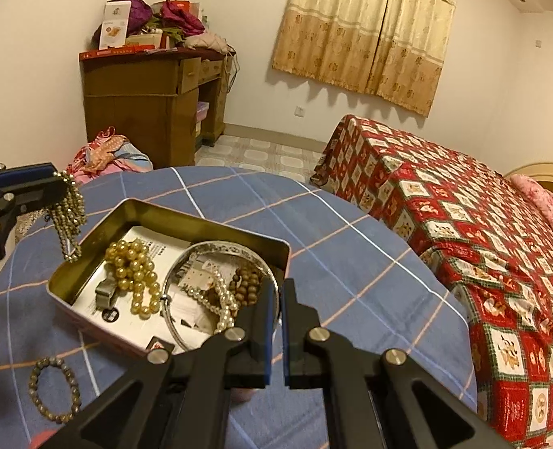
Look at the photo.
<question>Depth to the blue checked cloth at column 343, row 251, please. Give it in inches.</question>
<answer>12.7 inches.</answer>
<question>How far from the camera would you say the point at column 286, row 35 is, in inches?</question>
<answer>62.8 inches.</answer>
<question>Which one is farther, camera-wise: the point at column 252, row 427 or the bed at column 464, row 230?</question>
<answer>The bed at column 464, row 230.</answer>
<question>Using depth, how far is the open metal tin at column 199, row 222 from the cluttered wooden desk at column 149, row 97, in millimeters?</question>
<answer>1037 millimeters.</answer>
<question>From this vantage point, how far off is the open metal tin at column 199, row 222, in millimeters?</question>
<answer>257 millimeters.</answer>
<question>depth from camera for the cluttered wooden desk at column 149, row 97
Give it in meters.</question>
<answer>0.938 meters.</answer>
